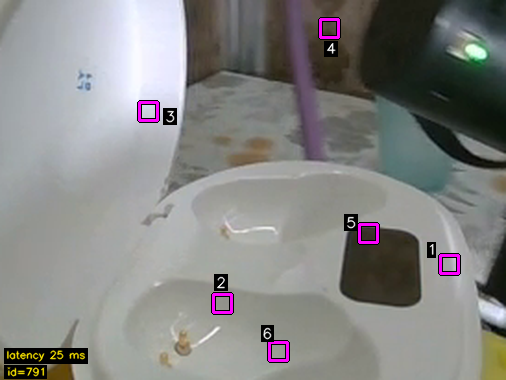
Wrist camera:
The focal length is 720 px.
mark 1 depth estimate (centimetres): 8
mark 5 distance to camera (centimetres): 8
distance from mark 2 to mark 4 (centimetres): 84
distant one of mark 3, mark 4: mark 4
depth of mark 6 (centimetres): 7
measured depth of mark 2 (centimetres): 7
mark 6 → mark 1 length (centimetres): 2
